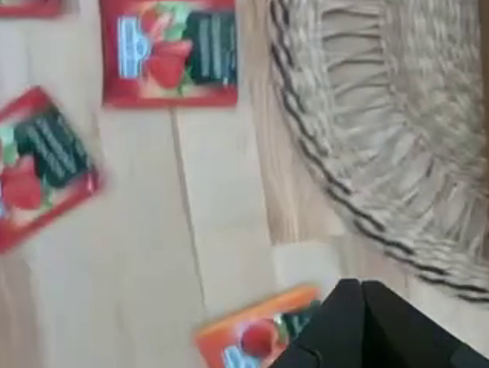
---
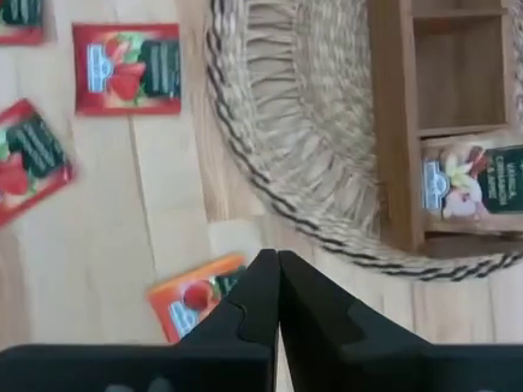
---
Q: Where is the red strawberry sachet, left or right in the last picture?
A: left
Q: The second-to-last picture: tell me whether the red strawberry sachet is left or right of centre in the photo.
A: left
